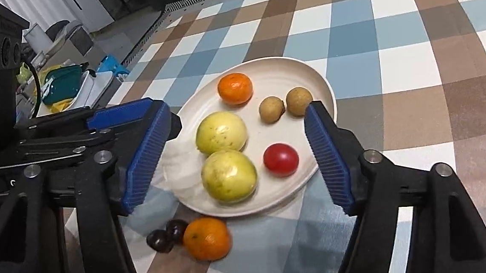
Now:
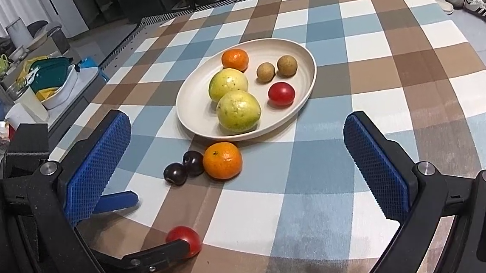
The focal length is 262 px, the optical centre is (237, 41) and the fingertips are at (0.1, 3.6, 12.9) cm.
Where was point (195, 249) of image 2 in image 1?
out of view
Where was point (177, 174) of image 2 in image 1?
[160, 243]
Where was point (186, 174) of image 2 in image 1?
[171, 243]
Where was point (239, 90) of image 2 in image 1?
[229, 151]
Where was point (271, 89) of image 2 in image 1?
[267, 153]
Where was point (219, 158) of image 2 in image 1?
[200, 241]
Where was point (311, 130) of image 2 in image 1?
[322, 205]
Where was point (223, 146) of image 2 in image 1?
[207, 224]
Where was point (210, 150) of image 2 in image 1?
[190, 230]
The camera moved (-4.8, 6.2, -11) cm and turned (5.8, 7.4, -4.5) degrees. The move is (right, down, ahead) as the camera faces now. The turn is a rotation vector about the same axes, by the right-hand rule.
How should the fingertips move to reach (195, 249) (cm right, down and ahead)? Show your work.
Same point in image 1: out of view, so can't triangulate
Depth by eye: about 18.3 cm
Right of the camera: about -3.9 cm
Down from the camera: about 19.4 cm
From the fingertips = (right, down, depth) - fingertips = (-3.9, 19.4, 18.3) - (0.1, 3.6, 12.9) = (-4.0, 15.8, 5.4) cm
Between the fingers? no
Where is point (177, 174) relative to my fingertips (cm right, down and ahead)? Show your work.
Same point in image 1: (160, 243)
Lens distortion: too large to triangulate
Depth by eye: about 27.3 cm
Right of the camera: about -7.1 cm
Down from the camera: about 15.7 cm
From the fingertips = (right, down, depth) - fingertips = (-7.1, 15.7, 27.3) - (0.1, 3.6, 12.9) = (-7.2, 12.1, 14.4) cm
Between the fingers? no
